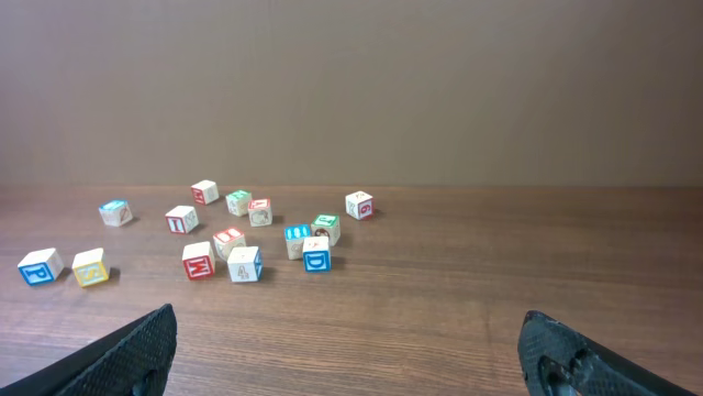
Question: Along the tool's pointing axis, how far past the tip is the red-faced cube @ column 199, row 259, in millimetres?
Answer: Estimated 270 millimetres.

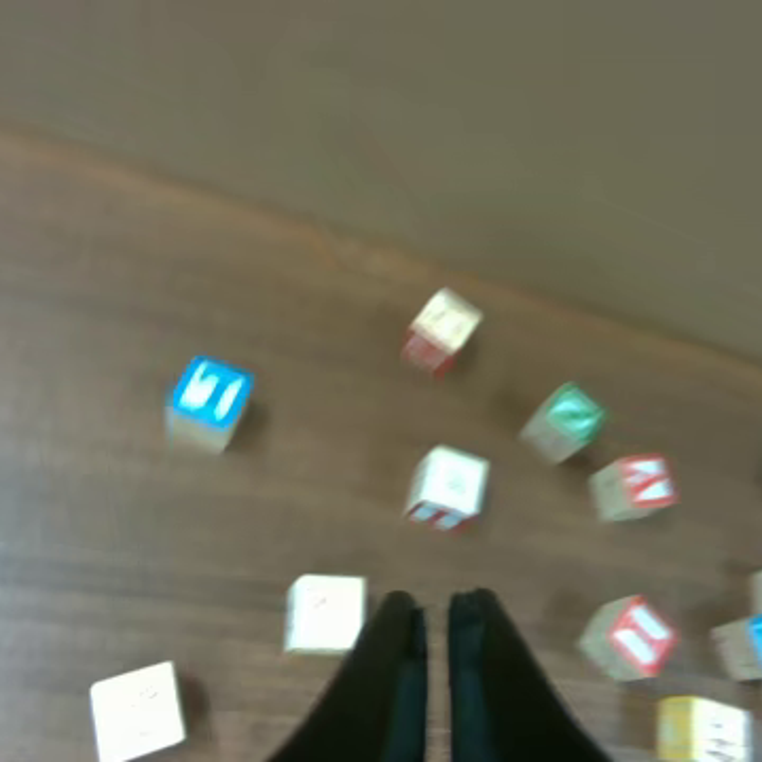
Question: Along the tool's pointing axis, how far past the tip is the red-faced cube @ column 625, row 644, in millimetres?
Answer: Estimated 182 millimetres.

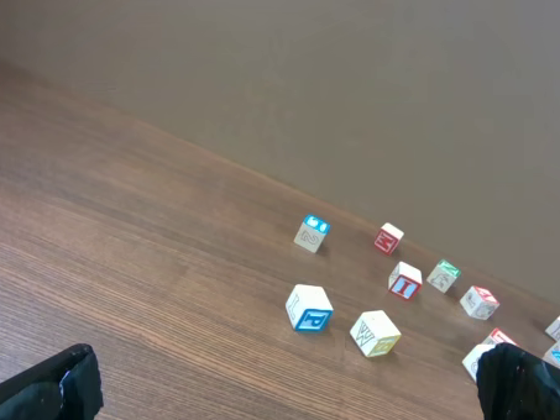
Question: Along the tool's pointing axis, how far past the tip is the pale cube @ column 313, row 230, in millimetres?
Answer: Estimated 357 millimetres.

